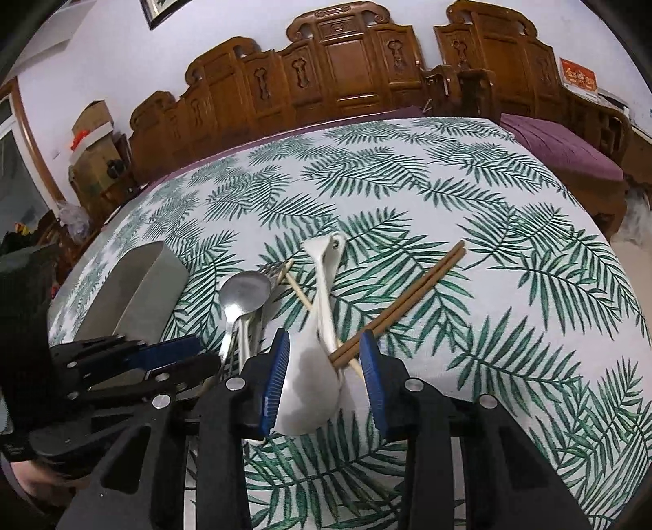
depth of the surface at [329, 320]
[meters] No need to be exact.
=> 0.18 meters
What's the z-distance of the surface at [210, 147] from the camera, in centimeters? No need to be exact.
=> 131 centimeters
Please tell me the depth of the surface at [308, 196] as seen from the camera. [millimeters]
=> 332 millimeters
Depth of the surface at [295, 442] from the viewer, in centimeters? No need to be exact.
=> 13 centimeters
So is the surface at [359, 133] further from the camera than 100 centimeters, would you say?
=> no
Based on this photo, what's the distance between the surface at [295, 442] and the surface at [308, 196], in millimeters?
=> 292 millimeters
